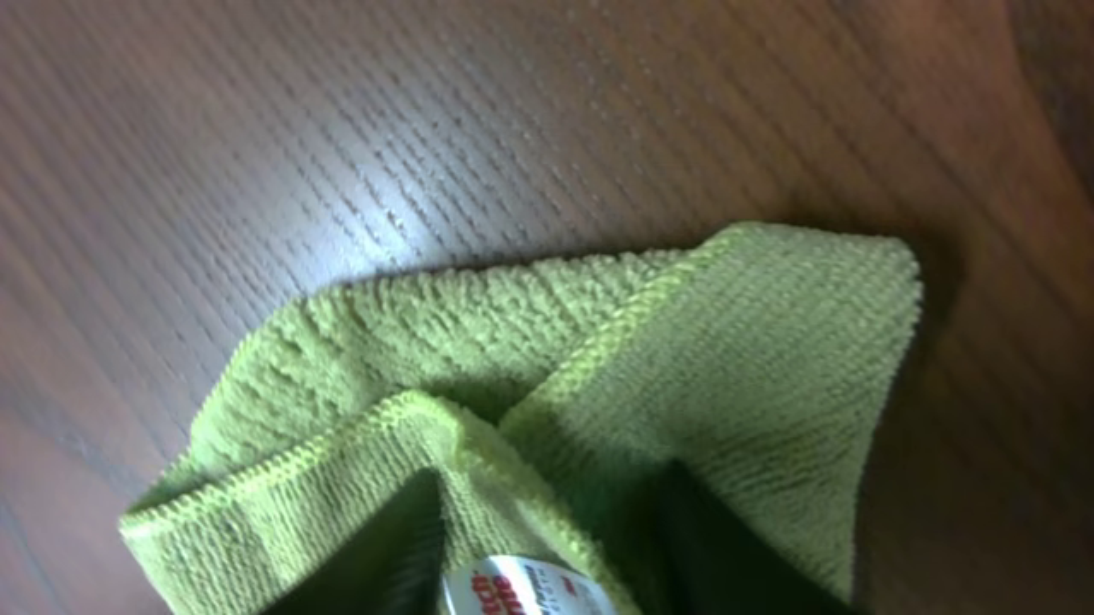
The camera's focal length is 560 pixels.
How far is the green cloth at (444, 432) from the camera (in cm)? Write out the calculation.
Actual span ≈ 13.9 cm
Edges: (188, 449), (883, 405)
Apparent span = √((883 - 188)² + (449 - 405)²) = 696 px
Distance = focal length × actual span / apparent span = 560 × 13.9 / 696 = 11.2 cm
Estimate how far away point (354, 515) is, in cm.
11.5
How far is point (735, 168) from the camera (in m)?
0.096
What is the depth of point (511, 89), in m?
0.103
